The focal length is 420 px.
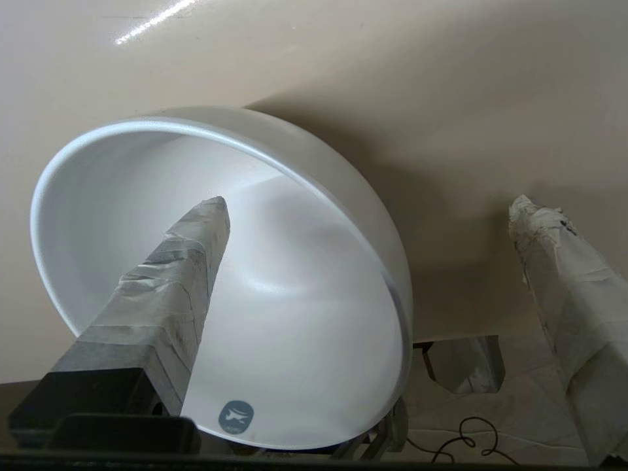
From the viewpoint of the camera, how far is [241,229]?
0.15 metres

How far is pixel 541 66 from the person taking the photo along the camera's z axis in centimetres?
11.4

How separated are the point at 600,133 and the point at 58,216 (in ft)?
0.52

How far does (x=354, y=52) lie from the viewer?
12.9cm

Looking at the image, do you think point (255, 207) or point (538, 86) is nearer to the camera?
point (538, 86)

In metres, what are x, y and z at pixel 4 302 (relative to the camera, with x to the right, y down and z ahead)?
(-0.179, 0.039, 0.256)

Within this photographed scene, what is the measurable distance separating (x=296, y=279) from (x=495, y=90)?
89 millimetres

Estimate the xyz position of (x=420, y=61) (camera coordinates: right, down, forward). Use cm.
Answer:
(3.2, -5.2, 12.4)

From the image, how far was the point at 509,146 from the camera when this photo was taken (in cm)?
12.8

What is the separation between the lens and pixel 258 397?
139 mm

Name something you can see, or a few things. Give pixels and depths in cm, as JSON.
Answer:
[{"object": "counter", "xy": [508, 98], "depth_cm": 12.1}, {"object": "dish", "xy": [299, 307], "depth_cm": 14.9}]

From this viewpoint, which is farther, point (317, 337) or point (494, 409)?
point (494, 409)

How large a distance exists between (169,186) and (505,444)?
5.498ft

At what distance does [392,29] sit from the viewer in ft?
0.40

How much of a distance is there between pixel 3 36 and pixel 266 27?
10.6 cm

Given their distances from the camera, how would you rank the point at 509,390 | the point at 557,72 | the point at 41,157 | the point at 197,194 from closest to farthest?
1. the point at 557,72
2. the point at 197,194
3. the point at 41,157
4. the point at 509,390

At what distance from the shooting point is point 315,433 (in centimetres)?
12.6

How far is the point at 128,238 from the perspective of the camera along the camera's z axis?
0.455ft
